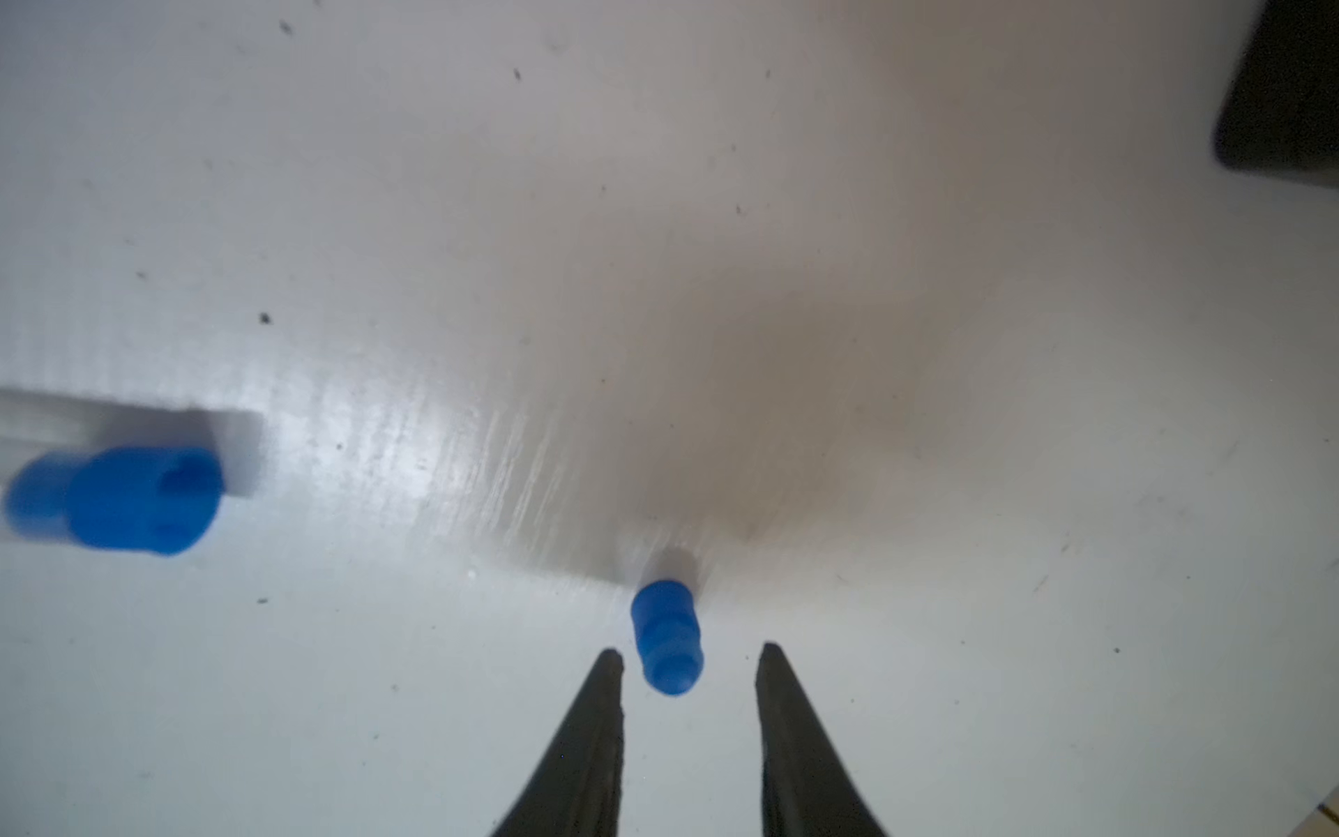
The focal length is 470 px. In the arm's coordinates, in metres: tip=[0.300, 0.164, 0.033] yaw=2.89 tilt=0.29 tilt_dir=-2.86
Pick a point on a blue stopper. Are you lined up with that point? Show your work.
Blue stopper: at (667, 629)
Going straight down, the gripper lands at: (670, 632)
Error right in the picture ≈ -0.001 m
Error up in the picture ≈ 0.000 m
Picture right, in the arm's axes = (cos(yaw), sin(yaw)) = (cos(2.89), sin(2.89)) = (-0.969, 0.249)
Picture up, in the arm's axes = (-sin(yaw), cos(yaw)) = (-0.249, -0.969)
Move = error right · picture right + error up · picture up = -0.001 · (-0.969, 0.249) + 0.000 · (-0.249, -0.969) = (0.001, 0.000) m
Target = tip + move = (0.300, 0.164) + (0.001, 0.000) = (0.301, 0.164) m
Distance to move = √(0.001² + 0.000²) = 0.001 m
Lined up (within 0.02 m)? 0.001 < 0.02, so yes
